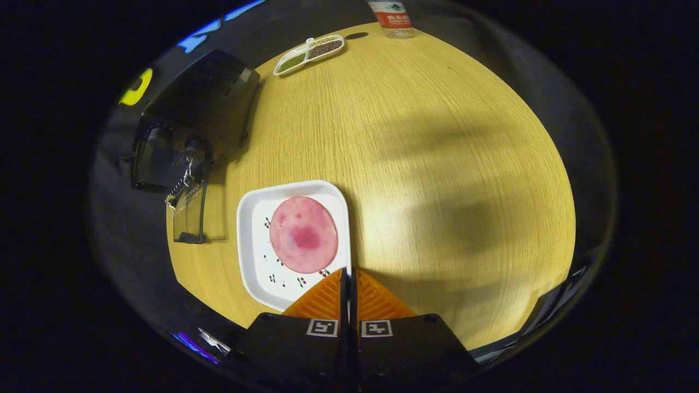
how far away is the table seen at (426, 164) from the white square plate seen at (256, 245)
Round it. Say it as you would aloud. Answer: Twenty-one centimetres.
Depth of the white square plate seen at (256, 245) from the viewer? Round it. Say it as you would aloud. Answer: Nineteen centimetres.
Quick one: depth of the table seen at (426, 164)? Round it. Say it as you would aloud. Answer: Fourteen centimetres.
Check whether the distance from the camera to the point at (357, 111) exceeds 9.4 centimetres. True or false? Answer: True.
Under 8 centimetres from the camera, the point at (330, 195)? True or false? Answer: False.
